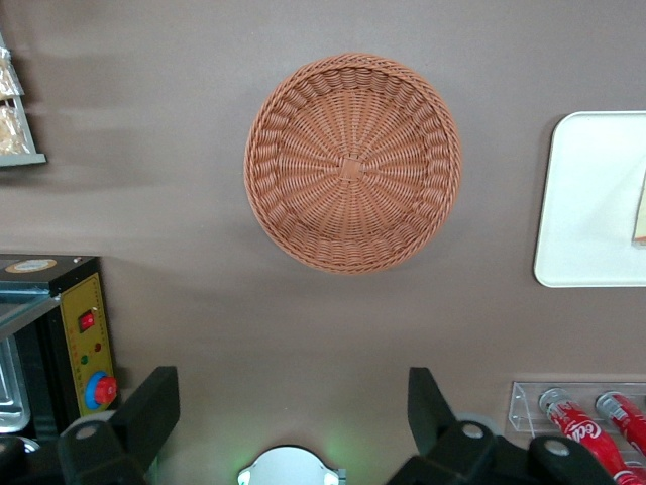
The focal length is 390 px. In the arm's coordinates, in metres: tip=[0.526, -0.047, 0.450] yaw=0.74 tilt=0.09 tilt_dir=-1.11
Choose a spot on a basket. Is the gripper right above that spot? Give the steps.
Basket: at (353, 166)
Going straight down, the gripper lands at: (322, 210)
Offset right in the image ≈ 0.047 m
Offset up in the image ≈ 0.064 m
Image right, in the arm's axes = (cos(yaw), sin(yaw)) = (cos(0.74), sin(0.74)) = (0.738, 0.674)
Image up, in the arm's axes = (-sin(yaw), cos(yaw)) = (-0.674, 0.738)
Move = offset right × image right + offset up × image up = 0.047 × (0.738, 0.674) + 0.064 × (-0.674, 0.738) = (-0.008, 0.079) m
Target = tip + move = (0.526, -0.047) + (-0.008, 0.079) = (0.518, 0.032) m
Length of the move = √((-0.008)² + 0.079²) = 0.079 m
Lined up (within 0.02 m)? 0.079 ≥ 0.02, so no
